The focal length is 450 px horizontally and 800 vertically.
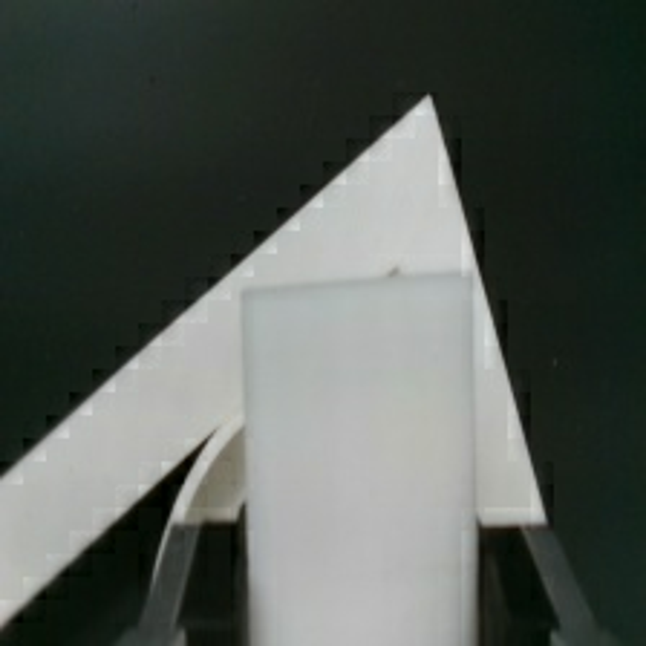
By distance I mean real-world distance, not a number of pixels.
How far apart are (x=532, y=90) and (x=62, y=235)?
0.163 meters

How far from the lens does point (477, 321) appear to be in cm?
13.2

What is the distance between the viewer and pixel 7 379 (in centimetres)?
15.4

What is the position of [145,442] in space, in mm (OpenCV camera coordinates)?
(-51, 20, 128)

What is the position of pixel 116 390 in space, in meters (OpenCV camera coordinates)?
(-0.059, 0.011, 0.127)

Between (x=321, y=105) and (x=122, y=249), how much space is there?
7.3 centimetres

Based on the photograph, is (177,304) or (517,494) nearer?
(517,494)

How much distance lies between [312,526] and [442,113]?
10.9 cm

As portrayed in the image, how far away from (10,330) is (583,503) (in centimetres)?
20.3

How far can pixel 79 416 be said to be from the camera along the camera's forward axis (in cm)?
12.7

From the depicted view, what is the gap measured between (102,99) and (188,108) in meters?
0.028

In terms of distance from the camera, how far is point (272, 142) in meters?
0.155

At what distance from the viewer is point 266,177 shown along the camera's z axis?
156 mm

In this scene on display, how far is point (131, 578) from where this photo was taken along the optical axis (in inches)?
6.29

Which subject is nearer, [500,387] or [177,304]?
[500,387]

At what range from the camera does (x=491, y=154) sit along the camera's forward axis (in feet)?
0.523

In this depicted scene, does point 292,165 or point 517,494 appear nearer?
point 517,494

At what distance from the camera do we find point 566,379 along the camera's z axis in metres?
0.164

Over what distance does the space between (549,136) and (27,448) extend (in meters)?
0.190

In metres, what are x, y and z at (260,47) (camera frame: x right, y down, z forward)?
(-0.022, -0.051, 0.154)

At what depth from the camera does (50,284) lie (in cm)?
15.4
